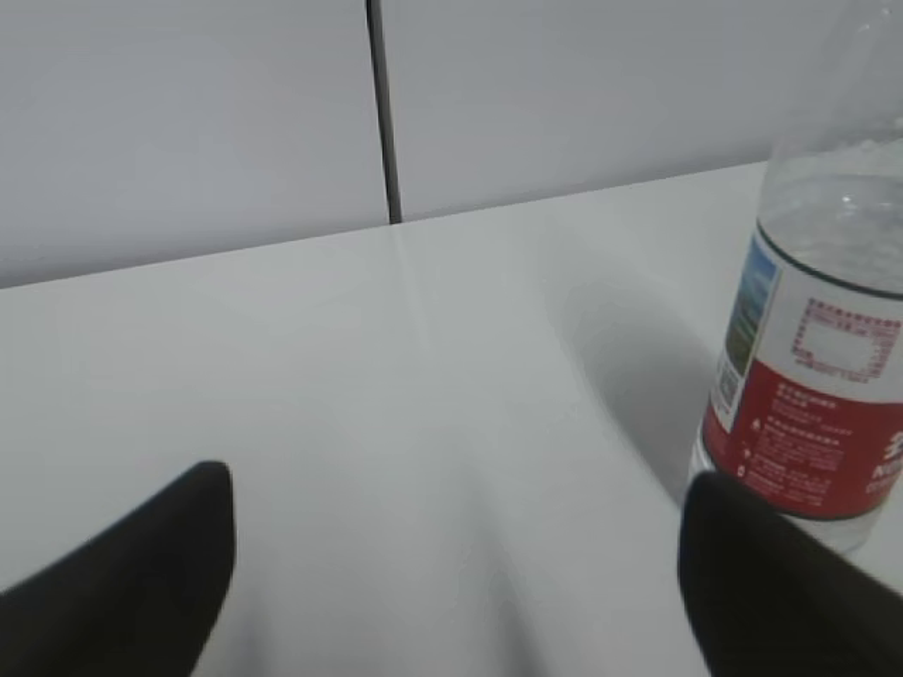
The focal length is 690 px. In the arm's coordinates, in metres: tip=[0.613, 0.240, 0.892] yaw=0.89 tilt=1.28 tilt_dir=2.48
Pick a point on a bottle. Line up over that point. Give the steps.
Bottle: pixel (827, 425)
Spot straight below the gripper: below the picture
Offset right in the picture ≈ 0.103 m
Offset up in the picture ≈ 0.064 m
Picture right, in the arm's axes = (cos(yaw), sin(yaw)) = (cos(0.89), sin(0.89)) = (0.629, 0.777)
Picture up, in the arm's axes = (-sin(yaw), cos(yaw)) = (-0.777, 0.629)
Move = offset right * picture right + offset up * picture up = 0.103 * (0.629, 0.777) + 0.064 * (-0.777, 0.629) = (0.015, 0.120) m
Goal = tip + move = (0.613, 0.240) + (0.015, 0.120) = (0.628, 0.360) m
Length of the move = sqrt(0.015^2 + 0.120^2) = 0.121 m
Lined up to begin with (within 0.02 m)? 0.121 >= 0.02, so no
